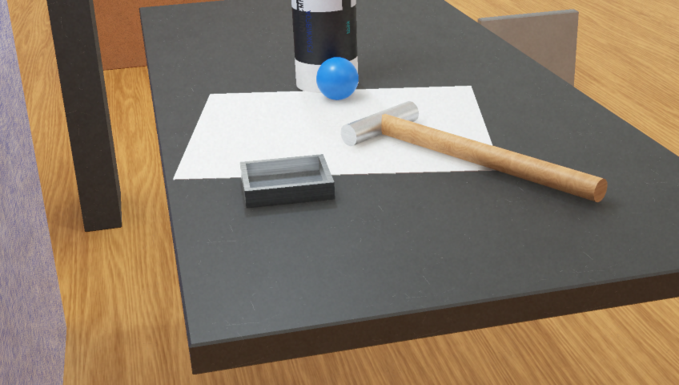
Question: How much larger is the depth of the ball seen at (337, 79) than that of the tray seen at (287, 180) (centimetres)? Reply in plain English.
Answer: Roughly 21.4 centimeters farther from the camera.

Question: How much larger is the depth of the spot at pixel (81, 299) than that of the spot at pixel (480, 289) (centimetres)? Reply in plain English.
Answer: Roughly 137.8 centimeters farther from the camera.

Question: Report the point-to-point distance between the spot at pixel (81, 299) and the tray seen at (287, 180). Give it in centimetres. Reply in plain English.
Answer: Best guess: 130.4 centimeters.

Question: Distance from camera to the spot at pixel (494, 83): does it exceed 200 centimeters? Answer yes or no.
Answer: no

Question: The spot at pixel (291, 188): more than 70 centimeters from the lens or not? Answer yes or no.
Answer: yes

Question: What's the camera depth reading for the hammer seen at (472, 151) (centimetres)? Reply in plain English.
Answer: I'd say 104.4 centimeters.

Question: How far away does the spot at pixel (383, 314) sit from the point where this was shot (centimetres)? Reply in plain English.
Answer: Its depth is about 78.0 centimeters.

